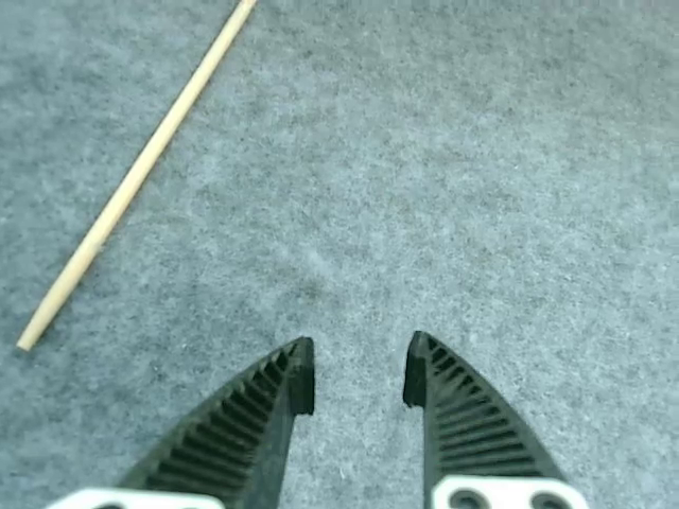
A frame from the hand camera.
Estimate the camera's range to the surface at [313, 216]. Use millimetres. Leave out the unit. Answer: 186
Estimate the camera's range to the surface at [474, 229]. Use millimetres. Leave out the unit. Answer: 203
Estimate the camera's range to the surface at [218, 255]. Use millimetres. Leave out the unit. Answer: 172
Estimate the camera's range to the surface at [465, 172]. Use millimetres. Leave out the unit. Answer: 212
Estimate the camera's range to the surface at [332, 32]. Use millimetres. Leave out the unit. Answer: 224
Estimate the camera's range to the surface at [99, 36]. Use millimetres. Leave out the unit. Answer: 194
